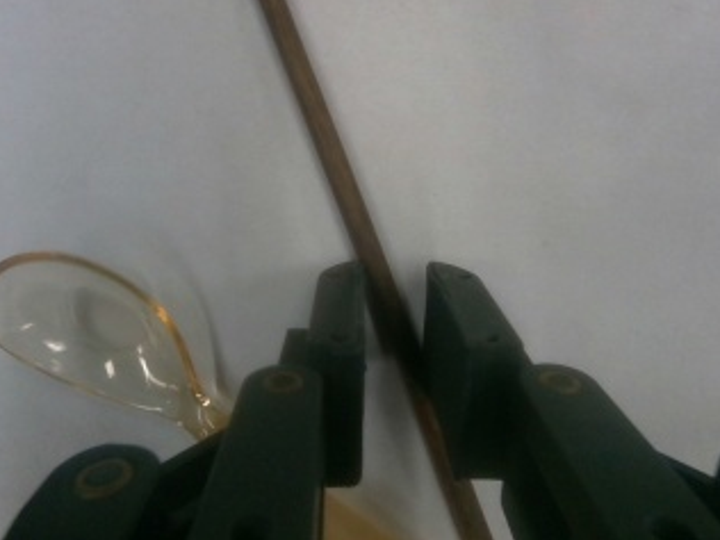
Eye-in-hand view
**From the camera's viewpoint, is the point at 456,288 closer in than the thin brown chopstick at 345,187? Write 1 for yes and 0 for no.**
1

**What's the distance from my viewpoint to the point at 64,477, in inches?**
2.1in

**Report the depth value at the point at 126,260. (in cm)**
10.6cm

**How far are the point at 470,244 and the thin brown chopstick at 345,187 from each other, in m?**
0.031m

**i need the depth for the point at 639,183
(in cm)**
11.4cm

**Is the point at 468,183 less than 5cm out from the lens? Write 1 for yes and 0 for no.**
0

